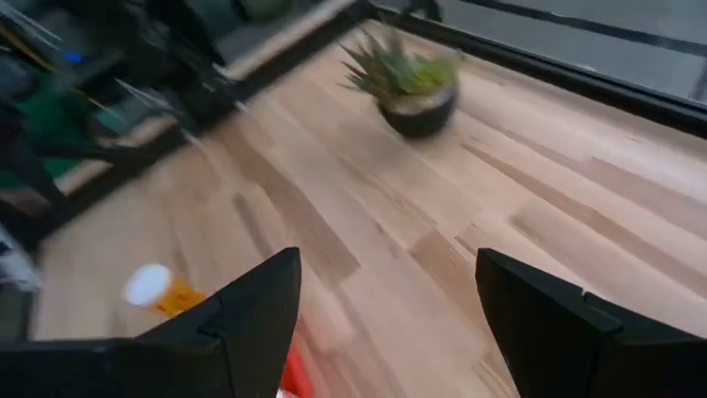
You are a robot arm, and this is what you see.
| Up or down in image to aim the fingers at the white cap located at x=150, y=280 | Down |
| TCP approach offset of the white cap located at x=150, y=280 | 22.0 cm |
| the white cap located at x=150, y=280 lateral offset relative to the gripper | Left: 22.9 cm |
